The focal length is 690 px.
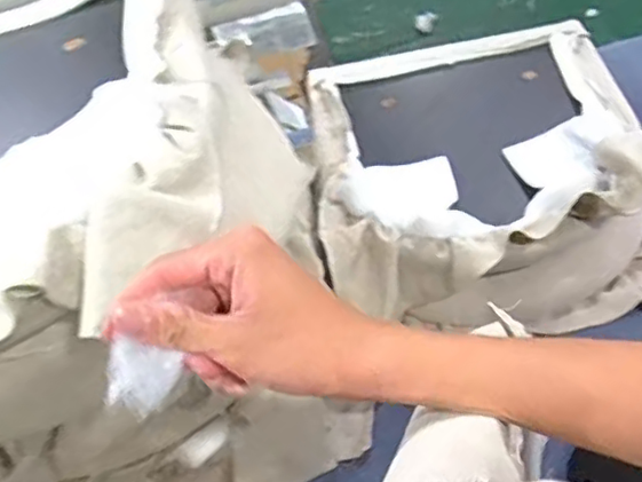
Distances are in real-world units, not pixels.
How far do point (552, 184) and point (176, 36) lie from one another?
0.461m

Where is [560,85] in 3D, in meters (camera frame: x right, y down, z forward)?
(0.357, -0.234, 0.986)

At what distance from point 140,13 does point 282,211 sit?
0.240 meters

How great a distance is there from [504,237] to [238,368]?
1.695 feet

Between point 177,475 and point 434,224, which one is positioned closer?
point 177,475

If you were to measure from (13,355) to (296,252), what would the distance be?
26.0 cm

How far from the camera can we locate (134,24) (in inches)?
29.07

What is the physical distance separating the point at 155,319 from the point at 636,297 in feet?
2.287

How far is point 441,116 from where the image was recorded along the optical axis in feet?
3.409

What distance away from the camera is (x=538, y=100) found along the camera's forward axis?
3.229ft

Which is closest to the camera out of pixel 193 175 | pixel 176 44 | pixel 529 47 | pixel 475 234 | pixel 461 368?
pixel 461 368

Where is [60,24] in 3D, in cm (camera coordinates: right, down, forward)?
(-28.1, -24.2, 85.9)

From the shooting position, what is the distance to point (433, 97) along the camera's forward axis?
1.037 metres

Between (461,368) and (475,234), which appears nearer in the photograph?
(461,368)

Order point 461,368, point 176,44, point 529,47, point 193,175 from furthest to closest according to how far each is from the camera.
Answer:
point 529,47
point 176,44
point 193,175
point 461,368

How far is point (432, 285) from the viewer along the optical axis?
858 millimetres

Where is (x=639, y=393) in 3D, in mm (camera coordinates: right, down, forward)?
(157, 76, 317)

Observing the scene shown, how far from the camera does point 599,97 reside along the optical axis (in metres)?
0.925

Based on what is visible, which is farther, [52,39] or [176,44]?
[52,39]

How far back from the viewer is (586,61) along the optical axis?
3.345ft

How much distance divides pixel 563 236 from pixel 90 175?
0.513m

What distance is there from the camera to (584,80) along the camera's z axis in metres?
0.976

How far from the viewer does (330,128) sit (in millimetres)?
1031
